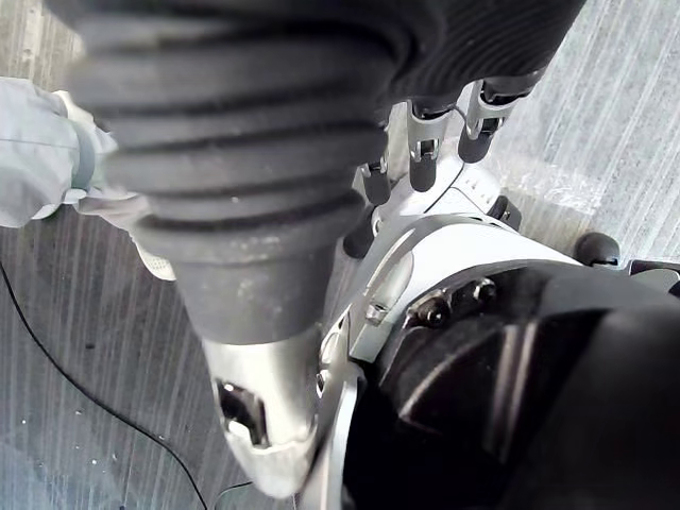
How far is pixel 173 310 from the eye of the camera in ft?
2.254

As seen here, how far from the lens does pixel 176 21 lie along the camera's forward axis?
4.0 cm

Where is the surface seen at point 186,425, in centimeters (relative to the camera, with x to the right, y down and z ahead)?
(-33.7, 36.3, 74.2)

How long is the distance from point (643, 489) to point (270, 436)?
0.249 ft

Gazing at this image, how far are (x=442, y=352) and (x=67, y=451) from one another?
3.613 feet

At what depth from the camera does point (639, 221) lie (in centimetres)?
54.4

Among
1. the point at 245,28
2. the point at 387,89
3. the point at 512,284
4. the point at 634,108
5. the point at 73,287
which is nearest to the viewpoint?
the point at 245,28

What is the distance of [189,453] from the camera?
0.756 metres

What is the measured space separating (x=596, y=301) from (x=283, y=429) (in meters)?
0.088

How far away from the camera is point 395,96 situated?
3.28 inches

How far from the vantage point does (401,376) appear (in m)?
0.100

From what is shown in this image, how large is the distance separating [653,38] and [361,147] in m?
0.754

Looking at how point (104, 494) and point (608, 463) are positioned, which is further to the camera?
point (104, 494)

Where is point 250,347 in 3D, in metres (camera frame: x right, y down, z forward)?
(-0.015, 0.015, 0.060)

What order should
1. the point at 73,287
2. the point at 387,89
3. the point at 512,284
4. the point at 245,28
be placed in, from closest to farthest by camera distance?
the point at 245,28 → the point at 387,89 → the point at 512,284 → the point at 73,287

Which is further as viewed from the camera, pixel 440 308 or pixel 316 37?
pixel 440 308

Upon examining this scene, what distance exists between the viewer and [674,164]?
525 millimetres

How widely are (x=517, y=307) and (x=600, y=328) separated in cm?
2.0

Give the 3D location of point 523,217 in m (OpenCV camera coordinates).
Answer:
(0.325, -0.087, 0.547)

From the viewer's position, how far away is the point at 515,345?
8.9 centimetres

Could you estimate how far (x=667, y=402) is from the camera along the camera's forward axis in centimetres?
6.5

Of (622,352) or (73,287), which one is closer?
(622,352)

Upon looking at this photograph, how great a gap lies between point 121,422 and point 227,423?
2.985 feet
